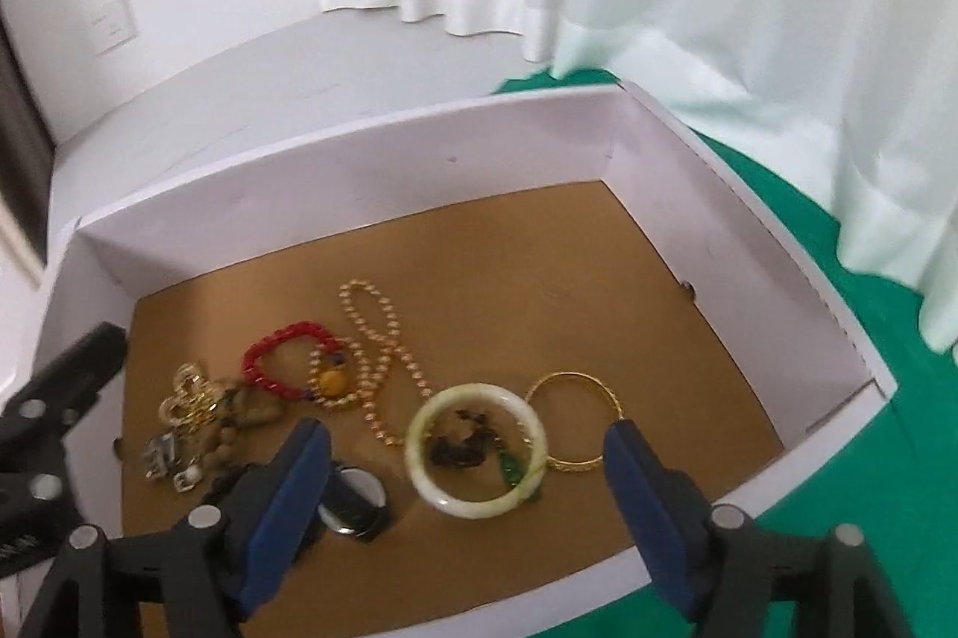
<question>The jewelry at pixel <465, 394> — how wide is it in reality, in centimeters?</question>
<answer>7.9 centimeters</answer>
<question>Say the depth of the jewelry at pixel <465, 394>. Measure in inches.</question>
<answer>10.5 inches</answer>
